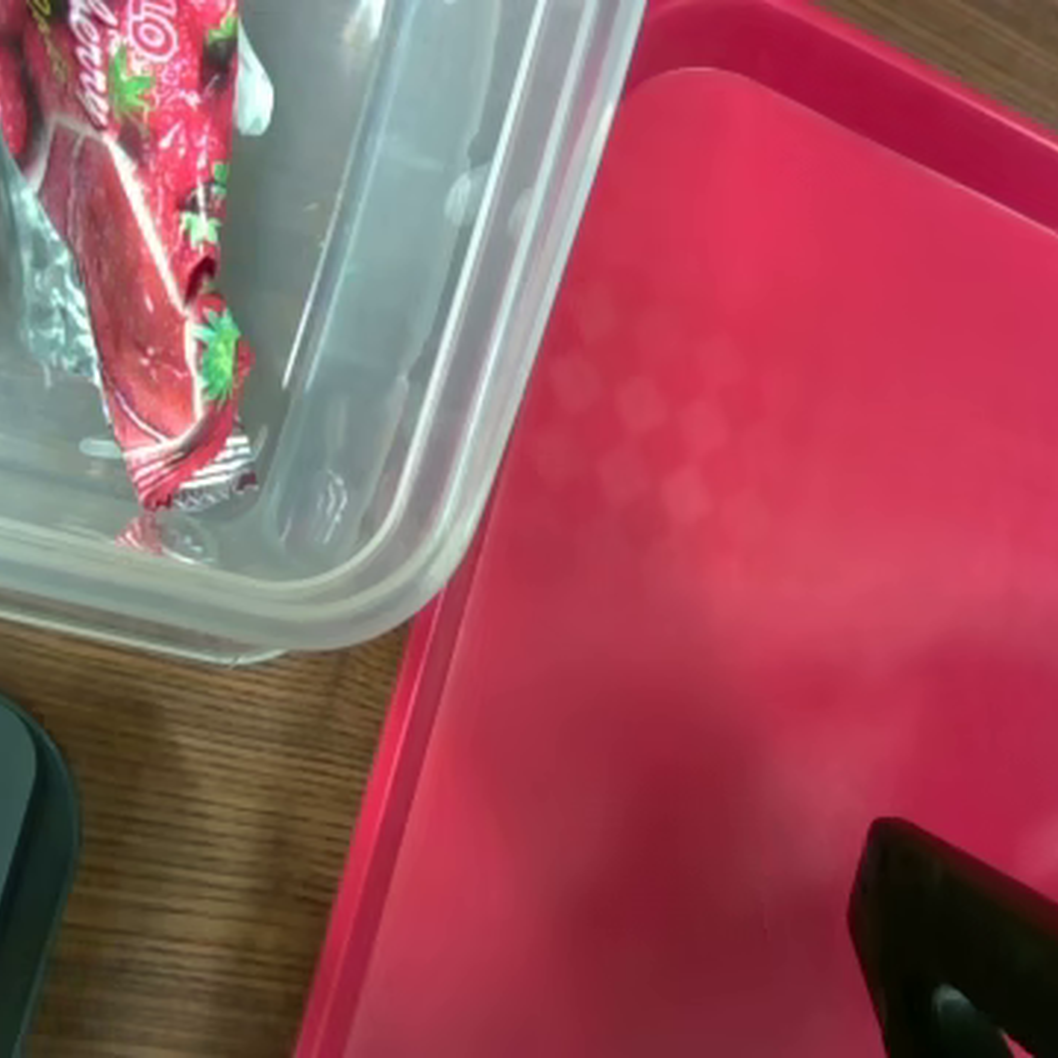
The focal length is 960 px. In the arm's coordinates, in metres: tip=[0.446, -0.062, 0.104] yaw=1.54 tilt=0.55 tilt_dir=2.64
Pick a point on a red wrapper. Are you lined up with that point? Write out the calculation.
Red wrapper: at (133, 60)
Where the gripper would land: (250, 703)
Gap right in the image ≈ -0.027 m
Gap up in the image ≈ 0.120 m
Image right, in the arm's axes = (cos(yaw), sin(yaw)) = (cos(1.54), sin(1.54)) = (0.031, 1.000)
Image up, in the arm's axes = (-sin(yaw), cos(yaw)) = (-1.000, 0.031)
Move = gap right × image right + gap up × image up = -0.027 × (0.031, 1.000) + 0.120 × (-1.000, 0.031) = (-0.121, -0.023) m
Target = tip + move = (0.446, -0.062) + (-0.121, -0.023) = (0.325, -0.085) m
Distance to move = √((-0.121)² + (-0.023)²) = 0.123 m
Lined up (within 0.02 m)? 0.123 ≥ 0.02, so no
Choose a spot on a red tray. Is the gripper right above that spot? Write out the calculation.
Red tray: at (915, 512)
Where the gripper would land: (250, 703)
Gap right in the image ≈ 0.172 m
Gap up in the image ≈ 0.044 m
Image right, in the arm's axes = (cos(yaw), sin(yaw)) = (cos(1.54), sin(1.54)) = (0.031, 1.000)
Image up, in the arm's axes = (-sin(yaw), cos(yaw)) = (-1.000, 0.031)
Move = gap right × image right + gap up × image up = 0.172 × (0.031, 1.000) + 0.044 × (-1.000, 0.031) = (-0.039, 0.173) m
Target = tip + move = (0.446, -0.062) + (-0.039, 0.173) = (0.407, 0.111) m
Distance to move = √((-0.039)² + 0.173²) = 0.177 m
Lined up (within 0.02 m)? 0.177 ≥ 0.02, so no
